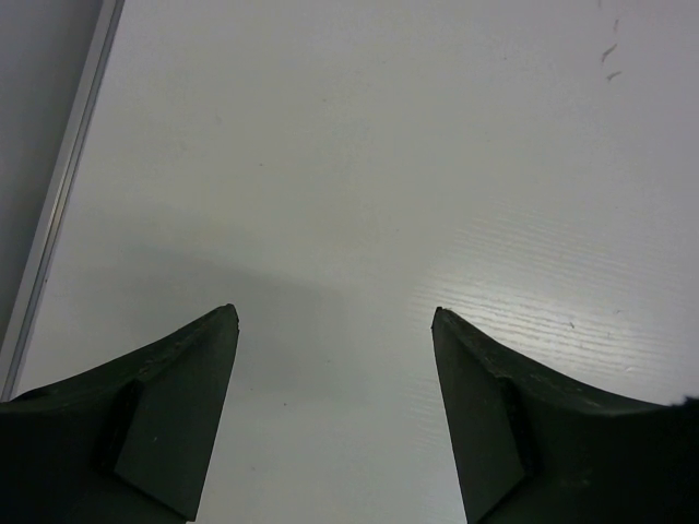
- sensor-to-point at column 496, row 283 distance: 0.292 m
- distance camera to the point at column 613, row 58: 0.303 m
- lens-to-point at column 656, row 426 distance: 0.044 m
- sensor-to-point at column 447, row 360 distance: 0.129 m
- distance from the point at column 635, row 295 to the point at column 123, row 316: 0.352 m
